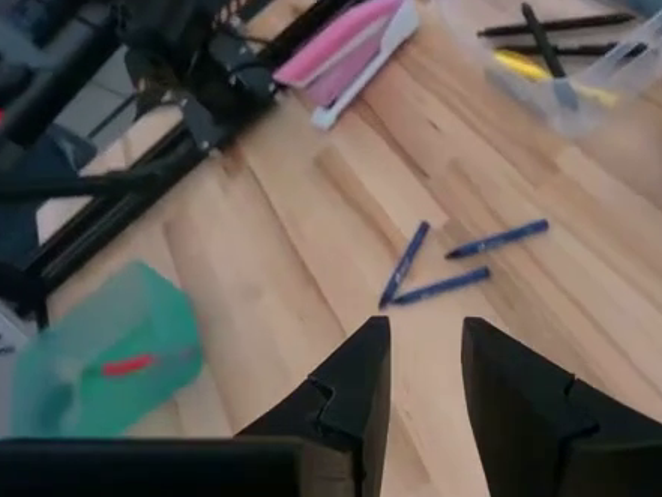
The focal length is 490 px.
1. Range to pixel (x=355, y=18) (millimetres)? Just the number.
505
2. By how much does the camera's distance to pixel (x=392, y=32) exceed its distance to pixel (x=626, y=422) (millimetres)? Just the number.
470
3. Need depth of pixel (x=39, y=123) from the camera. Answer in millimetres. Just the number.
880
4. Estimate the distance that separates pixel (x=39, y=123) and pixel (x=392, y=32). Answer in millimetres. Just the number.
660
5. closer to camera: pixel (x=102, y=68) or pixel (x=149, y=271)?
pixel (x=149, y=271)
6. From where this photo was taken, how far away is pixel (x=329, y=108) (millimetres)? Just the number.
543
